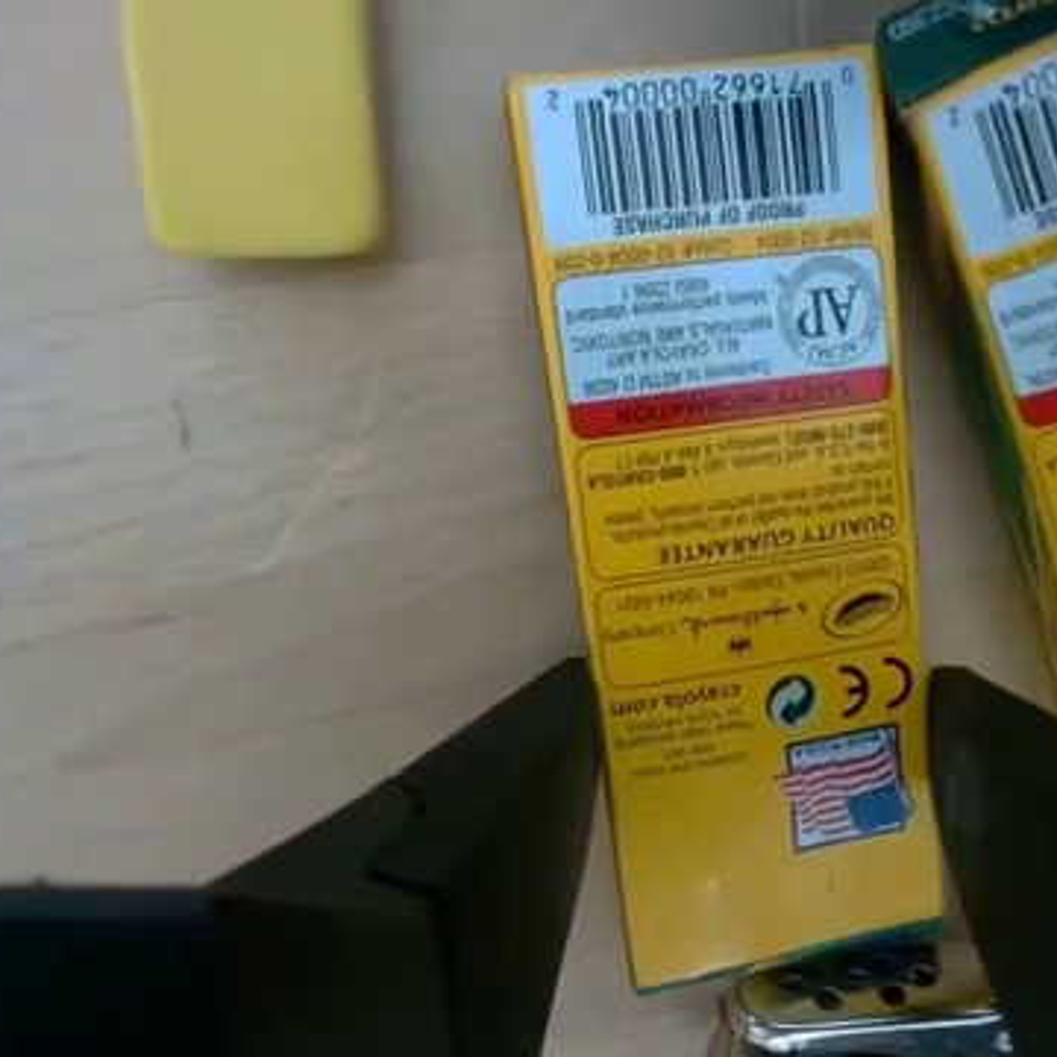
The vertical direction in the picture that takes the plain yellow block at (251, 124) to the yellow labelled pack is down.
The horizontal direction the plain yellow block at (251, 124) must move in the image to reach the yellow labelled pack is right.
